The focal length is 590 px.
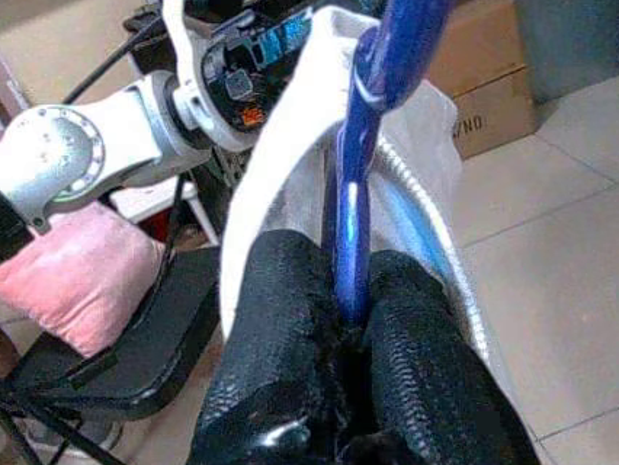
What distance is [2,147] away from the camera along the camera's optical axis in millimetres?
316

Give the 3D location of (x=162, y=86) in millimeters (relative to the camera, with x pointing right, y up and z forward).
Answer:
(-86, 85, 339)

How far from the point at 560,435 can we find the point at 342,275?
97.1 cm

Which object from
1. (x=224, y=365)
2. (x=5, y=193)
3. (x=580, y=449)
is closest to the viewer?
(x=224, y=365)

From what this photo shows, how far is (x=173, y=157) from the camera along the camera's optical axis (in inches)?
13.46

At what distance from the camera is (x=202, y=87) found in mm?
325

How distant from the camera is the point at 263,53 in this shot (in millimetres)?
315

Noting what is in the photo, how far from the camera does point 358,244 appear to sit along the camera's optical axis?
0.08 metres

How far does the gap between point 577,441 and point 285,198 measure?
95.9 cm

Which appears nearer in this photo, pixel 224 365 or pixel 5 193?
pixel 224 365

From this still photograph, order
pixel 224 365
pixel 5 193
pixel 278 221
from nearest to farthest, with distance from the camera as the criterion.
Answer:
pixel 224 365, pixel 278 221, pixel 5 193

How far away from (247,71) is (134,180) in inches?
3.83

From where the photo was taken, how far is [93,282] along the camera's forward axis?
90.0 centimetres

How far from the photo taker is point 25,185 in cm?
31.4

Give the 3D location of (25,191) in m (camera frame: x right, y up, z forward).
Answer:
(-0.155, 0.022, 0.315)

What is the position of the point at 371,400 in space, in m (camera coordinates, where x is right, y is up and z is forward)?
(0.007, -0.019, 0.066)

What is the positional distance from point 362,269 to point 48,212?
0.972 feet

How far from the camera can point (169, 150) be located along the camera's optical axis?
13.28 inches

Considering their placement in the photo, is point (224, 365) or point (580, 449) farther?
point (580, 449)

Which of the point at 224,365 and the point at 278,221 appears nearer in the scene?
the point at 224,365

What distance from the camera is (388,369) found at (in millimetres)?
65

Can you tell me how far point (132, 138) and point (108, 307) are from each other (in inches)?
24.92
